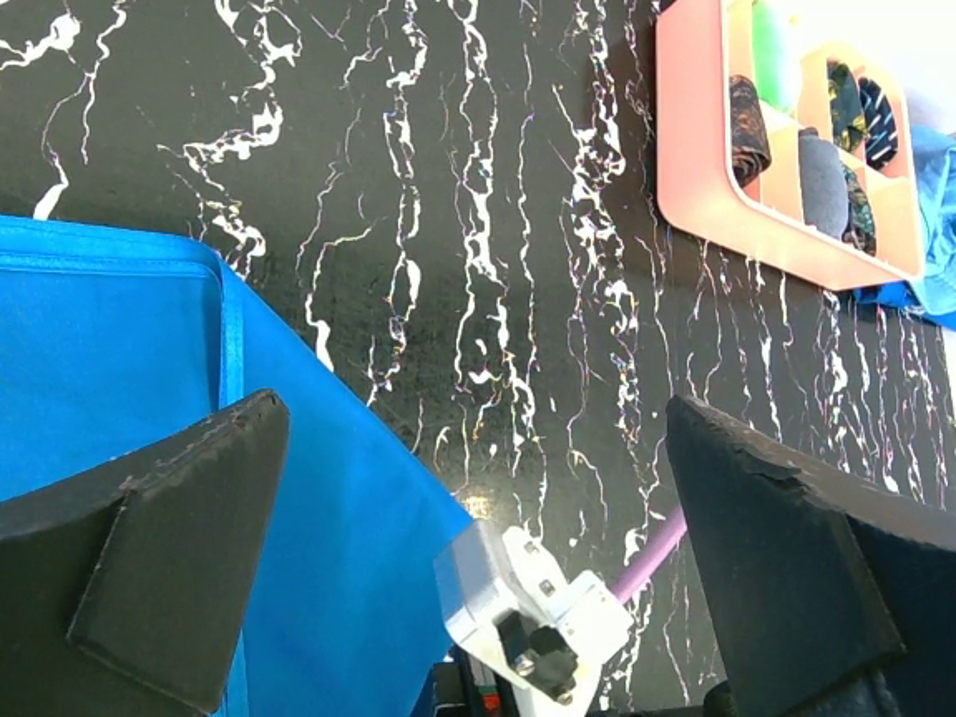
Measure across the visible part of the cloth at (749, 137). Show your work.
Real size ≈ 8.2 cm
Endpoints: (747, 78), (752, 179)
Size in pixels = √((752 − 747)² + (179 − 78)²) = 101 px
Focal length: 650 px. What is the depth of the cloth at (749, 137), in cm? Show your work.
Distance = focal length × real size / size in pixels = 650 × 8.2 / 101 = 52.8 cm
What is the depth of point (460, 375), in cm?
42.1
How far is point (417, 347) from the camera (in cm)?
40.8
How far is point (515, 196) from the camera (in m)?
0.474
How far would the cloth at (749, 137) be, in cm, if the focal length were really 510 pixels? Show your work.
Distance = focal length × real size / size in pixels = 510 × 8.2 / 101 = 41.4 cm
